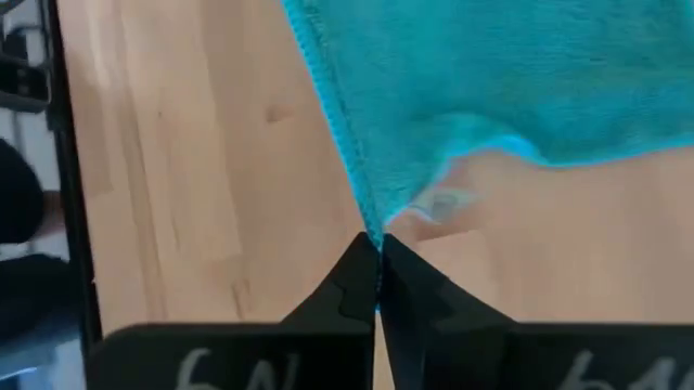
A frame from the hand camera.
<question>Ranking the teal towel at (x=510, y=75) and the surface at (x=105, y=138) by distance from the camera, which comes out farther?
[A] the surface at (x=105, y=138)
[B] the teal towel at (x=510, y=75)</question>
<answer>[A]</answer>
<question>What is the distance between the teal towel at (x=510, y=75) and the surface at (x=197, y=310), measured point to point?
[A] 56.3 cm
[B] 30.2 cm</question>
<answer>[B]</answer>
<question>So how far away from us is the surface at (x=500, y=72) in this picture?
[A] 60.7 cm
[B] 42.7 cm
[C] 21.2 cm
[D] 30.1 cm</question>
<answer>[C]</answer>
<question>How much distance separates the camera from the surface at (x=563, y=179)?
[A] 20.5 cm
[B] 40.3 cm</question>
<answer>[A]</answer>
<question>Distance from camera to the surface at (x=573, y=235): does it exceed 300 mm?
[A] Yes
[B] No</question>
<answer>[B]</answer>
